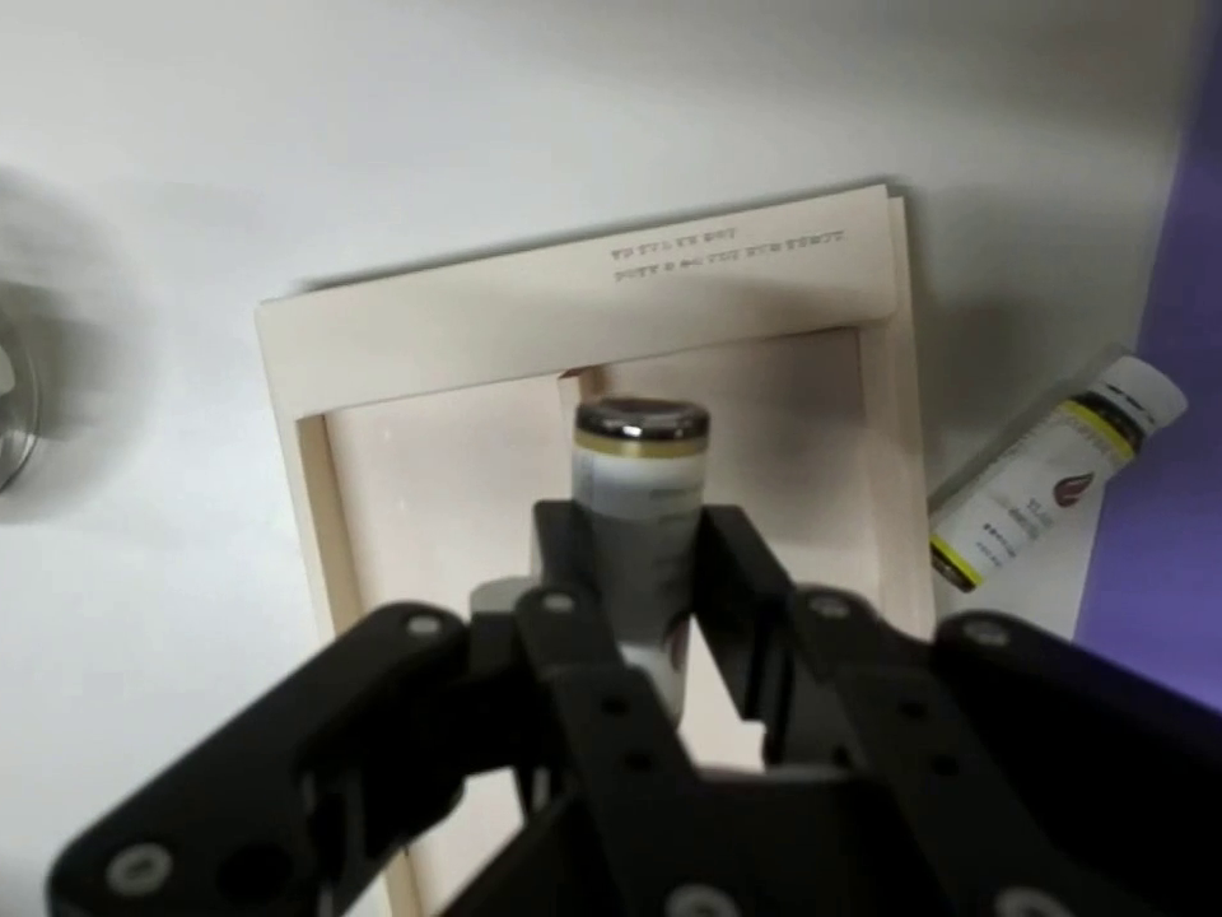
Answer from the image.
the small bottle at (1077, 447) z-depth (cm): 26.1
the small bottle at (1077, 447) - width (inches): 0.9
